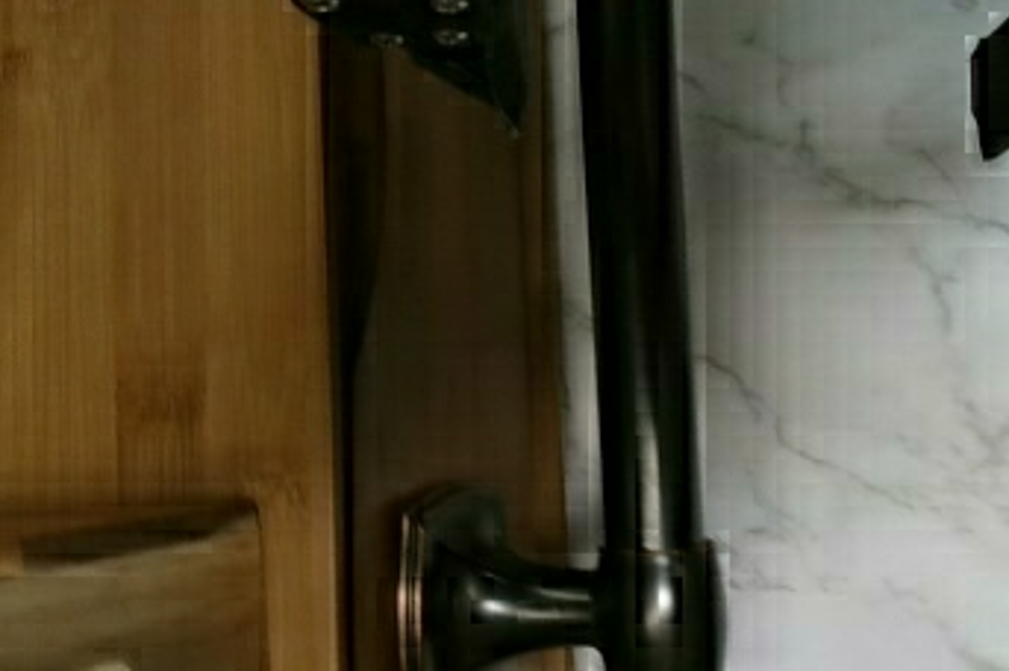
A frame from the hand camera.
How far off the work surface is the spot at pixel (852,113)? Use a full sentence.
Measured up from the work surface, the spot at pixel (852,113) is at 0.0 cm.
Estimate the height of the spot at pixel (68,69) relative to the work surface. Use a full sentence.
Relative to the work surface, the height of the spot at pixel (68,69) is 12.8 cm.
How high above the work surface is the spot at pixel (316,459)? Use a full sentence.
Measured up from the work surface, the spot at pixel (316,459) is at 12.8 cm.
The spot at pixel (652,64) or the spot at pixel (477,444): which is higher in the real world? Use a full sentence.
The one that's higher is the spot at pixel (652,64).
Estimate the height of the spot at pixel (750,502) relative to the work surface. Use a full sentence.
Measured up from the work surface, the spot at pixel (750,502) is at 0.0 cm.
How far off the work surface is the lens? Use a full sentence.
The lens's height over the work surface is 26.8 cm.
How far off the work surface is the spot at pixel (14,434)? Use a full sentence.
Relative to the work surface, the height of the spot at pixel (14,434) is 12.8 cm.
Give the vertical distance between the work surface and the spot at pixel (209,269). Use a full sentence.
The spot at pixel (209,269) is 12.9 cm above the work surface.
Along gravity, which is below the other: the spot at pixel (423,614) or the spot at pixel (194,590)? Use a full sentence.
The one that's lower is the spot at pixel (423,614).
